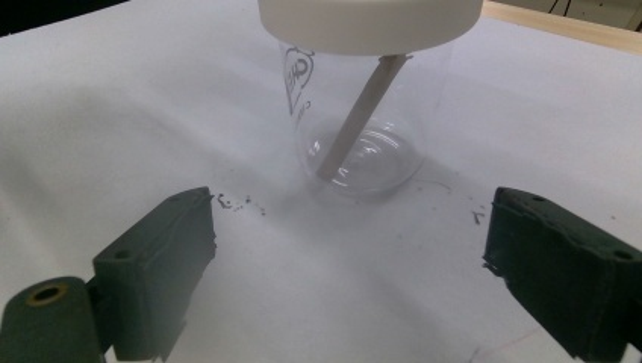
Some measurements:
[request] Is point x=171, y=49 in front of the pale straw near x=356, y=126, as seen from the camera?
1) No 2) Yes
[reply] 1)
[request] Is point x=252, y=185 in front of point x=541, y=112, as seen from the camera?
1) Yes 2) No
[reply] 1)
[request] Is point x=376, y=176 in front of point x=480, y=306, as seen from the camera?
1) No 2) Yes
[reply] 1)
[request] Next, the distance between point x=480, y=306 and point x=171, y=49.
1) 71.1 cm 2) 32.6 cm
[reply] 2)
